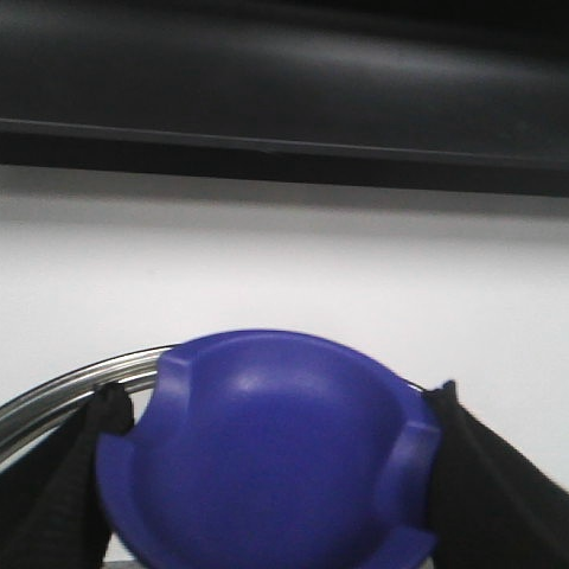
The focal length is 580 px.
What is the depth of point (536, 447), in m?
0.498
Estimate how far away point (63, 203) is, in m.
0.363
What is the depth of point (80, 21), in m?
0.304
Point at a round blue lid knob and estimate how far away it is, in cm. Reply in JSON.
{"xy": [280, 451], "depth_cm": 11.2}
